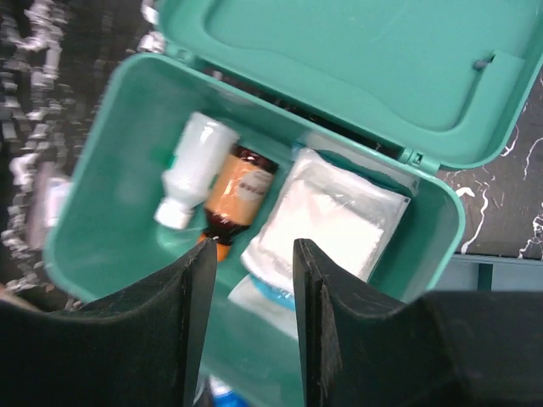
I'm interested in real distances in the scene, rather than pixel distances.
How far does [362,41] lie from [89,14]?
29.6 centimetres

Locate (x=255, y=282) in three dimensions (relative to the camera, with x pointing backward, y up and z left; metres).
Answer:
(-0.277, -0.063, 0.014)

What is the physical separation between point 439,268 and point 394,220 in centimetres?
7.3

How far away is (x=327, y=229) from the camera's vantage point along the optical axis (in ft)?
0.80

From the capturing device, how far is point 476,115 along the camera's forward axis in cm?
18.6

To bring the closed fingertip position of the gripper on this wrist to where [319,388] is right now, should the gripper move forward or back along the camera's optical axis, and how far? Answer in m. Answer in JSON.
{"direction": "back", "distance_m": 0.058}

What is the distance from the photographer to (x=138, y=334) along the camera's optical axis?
61 mm

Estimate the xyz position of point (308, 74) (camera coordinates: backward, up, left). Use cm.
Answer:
(-20.1, 8.0, -2.2)

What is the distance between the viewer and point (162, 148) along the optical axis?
27.7cm

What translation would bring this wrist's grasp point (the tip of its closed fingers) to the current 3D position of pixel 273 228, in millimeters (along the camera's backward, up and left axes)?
(-107, 0, -9)

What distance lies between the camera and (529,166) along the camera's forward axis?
26.8 cm

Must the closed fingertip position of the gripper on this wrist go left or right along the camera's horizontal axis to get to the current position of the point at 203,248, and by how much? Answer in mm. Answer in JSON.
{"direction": "left", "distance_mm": 18}

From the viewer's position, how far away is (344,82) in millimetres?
200

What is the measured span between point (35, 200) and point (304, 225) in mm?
304

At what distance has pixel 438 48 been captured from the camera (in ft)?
0.68

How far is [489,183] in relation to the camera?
274mm

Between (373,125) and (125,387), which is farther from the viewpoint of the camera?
(373,125)

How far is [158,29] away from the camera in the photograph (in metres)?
0.20

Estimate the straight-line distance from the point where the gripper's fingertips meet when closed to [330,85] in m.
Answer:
0.11

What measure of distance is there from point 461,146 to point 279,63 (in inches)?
4.53

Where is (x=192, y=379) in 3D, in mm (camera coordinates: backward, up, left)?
(-105, -55, 25)

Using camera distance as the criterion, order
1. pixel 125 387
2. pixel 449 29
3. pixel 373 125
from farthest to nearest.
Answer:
pixel 449 29
pixel 373 125
pixel 125 387

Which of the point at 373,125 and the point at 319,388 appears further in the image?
the point at 373,125

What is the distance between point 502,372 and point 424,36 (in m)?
0.23

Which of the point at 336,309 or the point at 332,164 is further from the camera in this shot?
the point at 332,164

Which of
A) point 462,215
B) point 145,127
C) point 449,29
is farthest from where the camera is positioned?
point 145,127

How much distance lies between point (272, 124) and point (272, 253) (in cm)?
9.7
